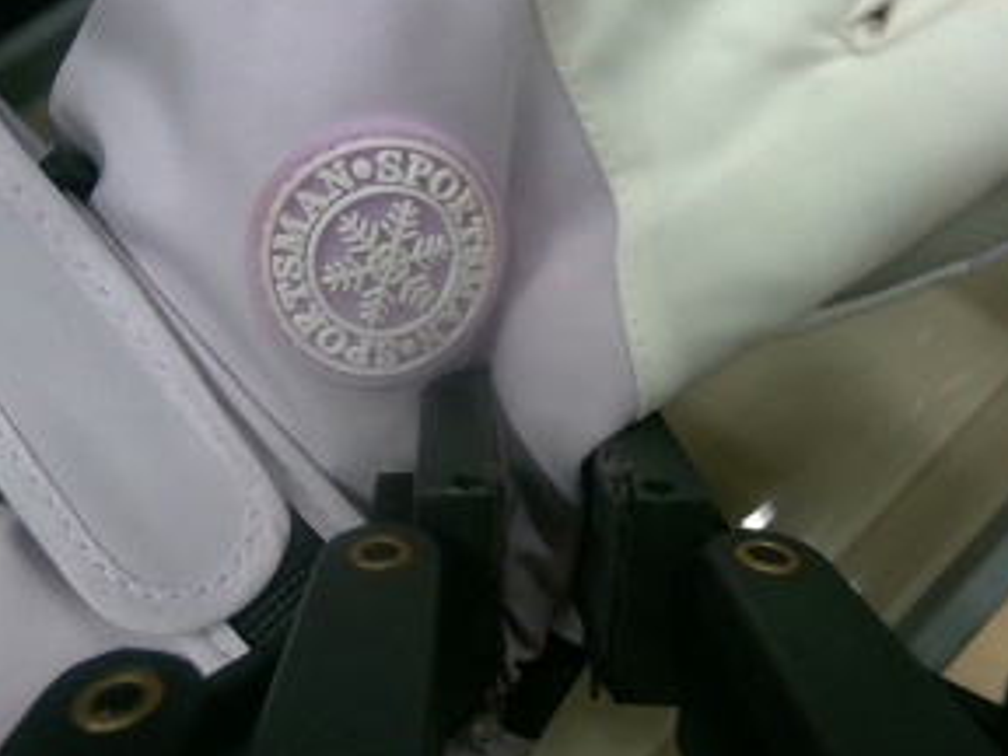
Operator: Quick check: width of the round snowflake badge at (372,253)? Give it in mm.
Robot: 24 millimetres
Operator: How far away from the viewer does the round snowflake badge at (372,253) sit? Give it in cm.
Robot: 7.9 centimetres
